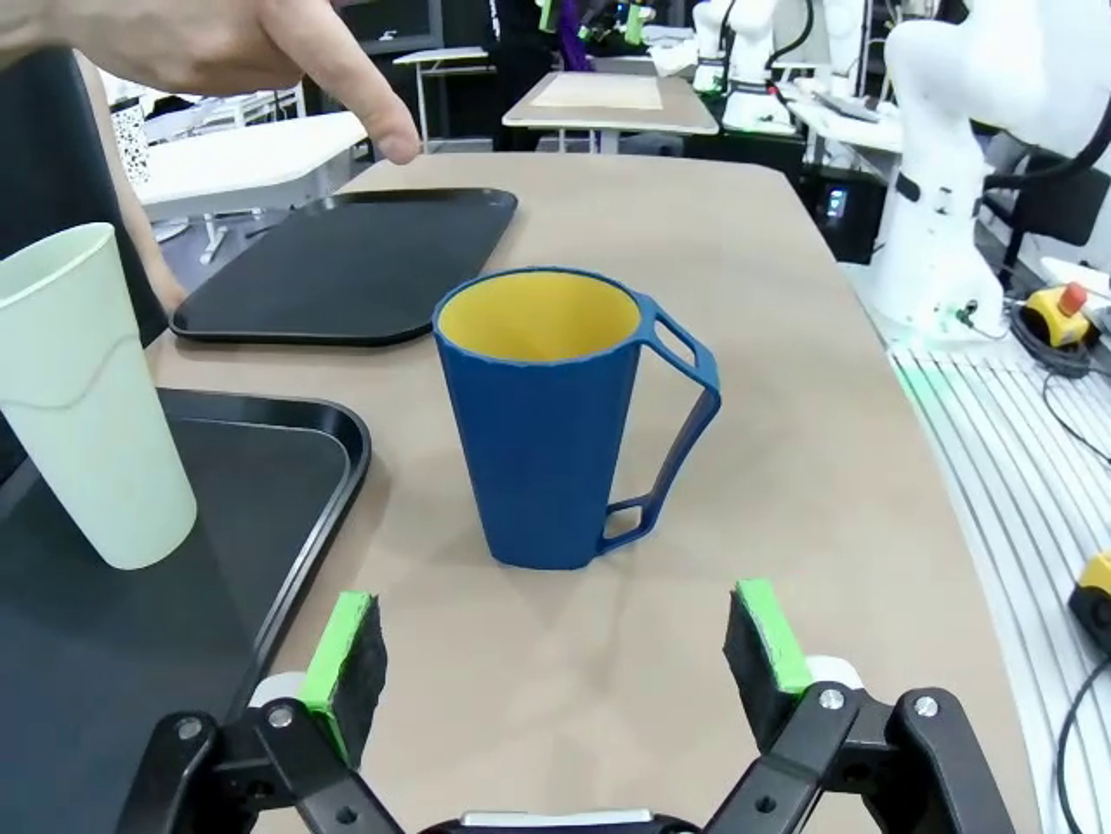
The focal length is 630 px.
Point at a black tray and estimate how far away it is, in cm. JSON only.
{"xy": [110, 650], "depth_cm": 23.1}
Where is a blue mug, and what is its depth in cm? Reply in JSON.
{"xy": [539, 343], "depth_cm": 27.6}
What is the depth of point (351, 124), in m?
1.242
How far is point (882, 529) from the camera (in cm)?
29.5
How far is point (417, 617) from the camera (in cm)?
26.2
